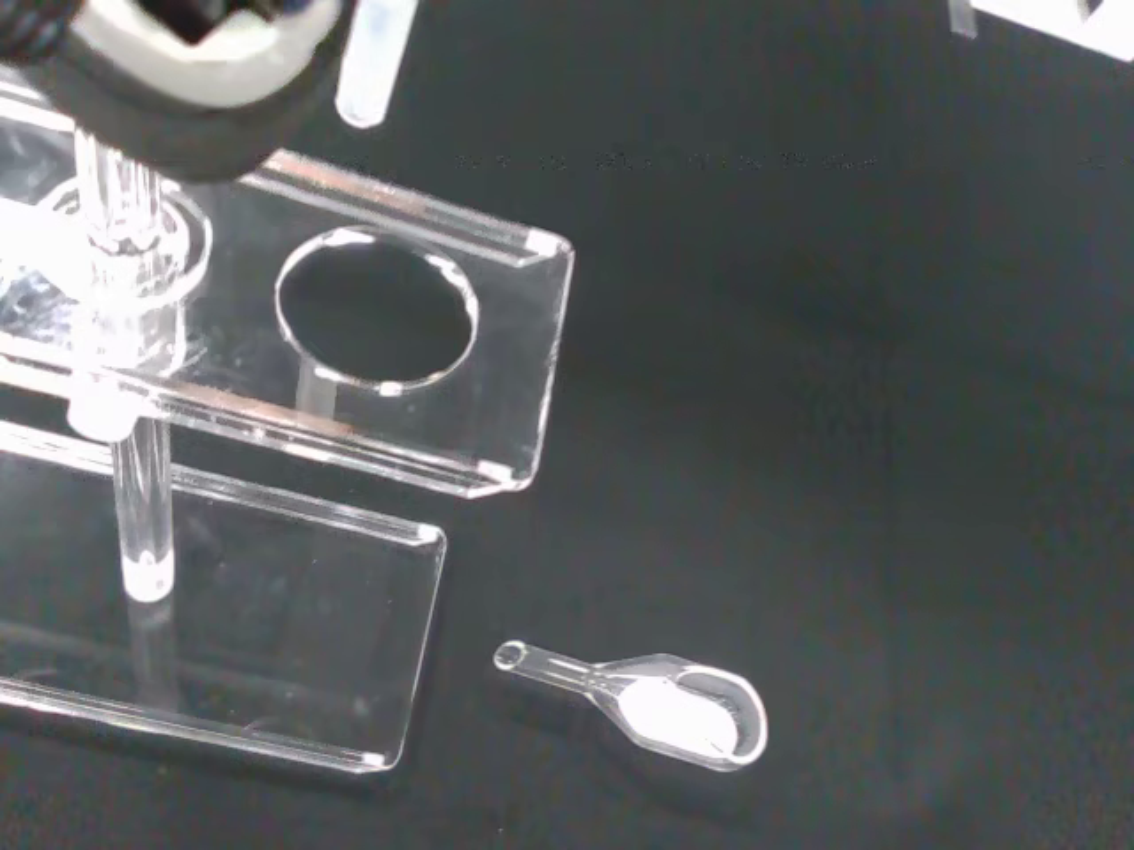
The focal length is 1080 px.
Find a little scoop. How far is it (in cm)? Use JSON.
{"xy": [661, 702], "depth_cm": 41.0}
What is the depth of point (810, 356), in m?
0.54
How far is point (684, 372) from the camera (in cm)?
51.2
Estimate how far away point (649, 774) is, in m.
0.40
